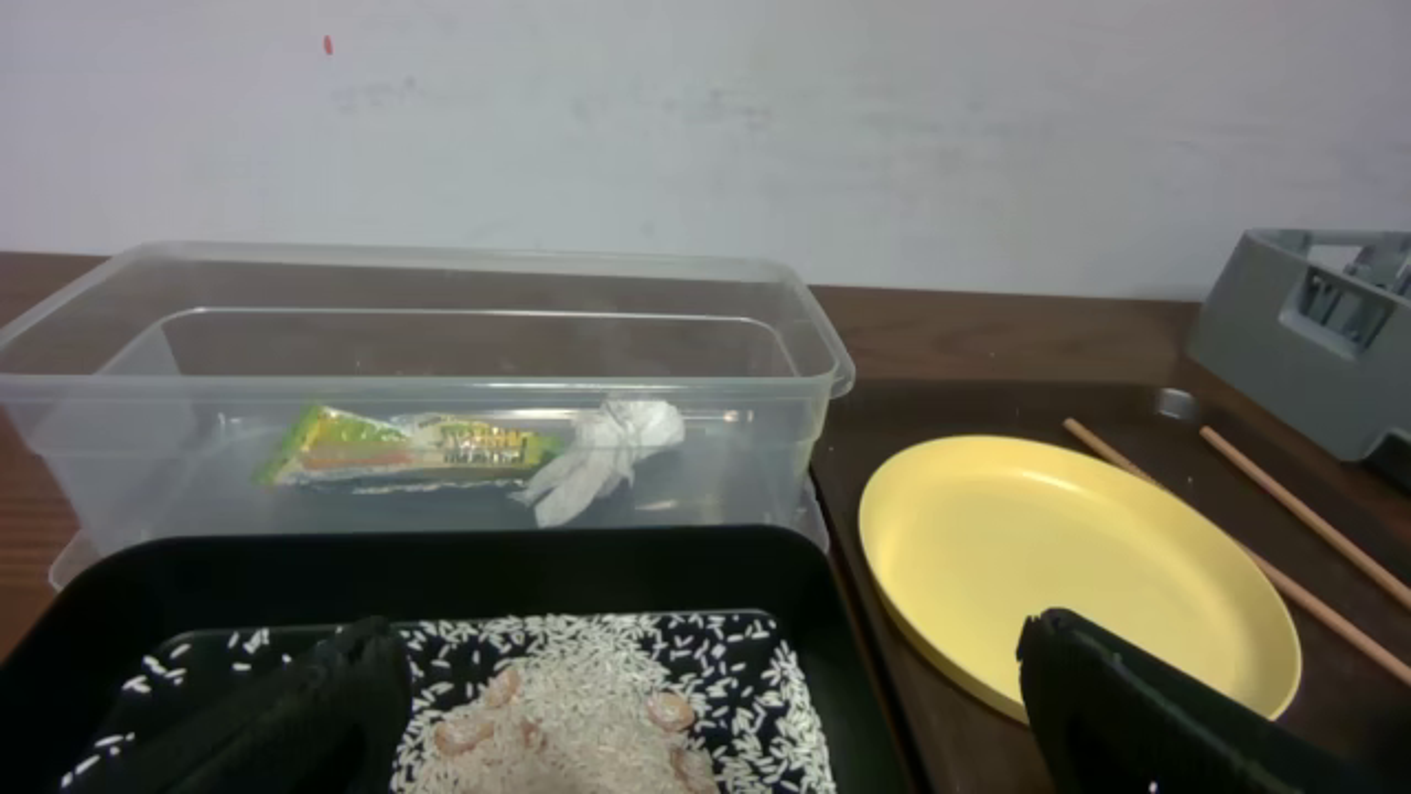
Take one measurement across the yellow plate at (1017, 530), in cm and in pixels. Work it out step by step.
Actual span ≈ 17.5 cm
Opposite edges: (876, 579), (1262, 576)
Span in pixels = √((1262 - 876)² + (579 - 576)²) = 386 px
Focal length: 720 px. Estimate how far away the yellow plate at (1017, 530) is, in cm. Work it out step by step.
Depth = focal length · actual span / span in pixels = 720 · 17.5 / 386 = 32.6 cm
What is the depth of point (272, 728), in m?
0.071
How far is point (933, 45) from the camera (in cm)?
53.0
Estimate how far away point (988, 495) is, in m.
0.380
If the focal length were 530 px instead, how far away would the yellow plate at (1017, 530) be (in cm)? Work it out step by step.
Depth = focal length · actual span / span in pixels = 530 · 17.5 / 386 = 24.0 cm
